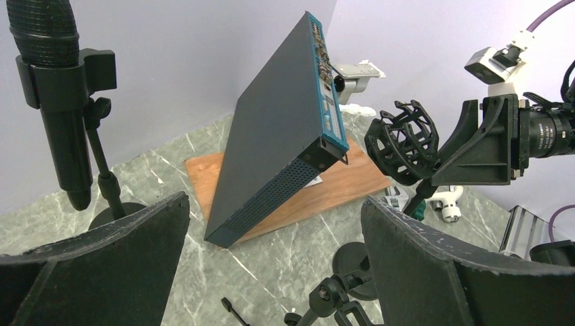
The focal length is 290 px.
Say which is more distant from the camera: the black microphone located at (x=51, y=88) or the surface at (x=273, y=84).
The surface at (x=273, y=84)
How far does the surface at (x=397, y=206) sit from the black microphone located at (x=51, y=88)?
Around 63.7 cm
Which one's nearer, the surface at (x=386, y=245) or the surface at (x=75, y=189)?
The surface at (x=386, y=245)
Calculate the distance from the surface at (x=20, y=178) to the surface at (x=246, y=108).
Around 42.8 cm
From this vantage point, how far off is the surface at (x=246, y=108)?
Around 67.7 cm
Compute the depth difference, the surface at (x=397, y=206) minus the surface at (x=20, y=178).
Around 18.9 cm
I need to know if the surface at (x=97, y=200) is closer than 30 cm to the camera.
No
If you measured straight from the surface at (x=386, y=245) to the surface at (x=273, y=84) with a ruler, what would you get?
Around 51.5 cm
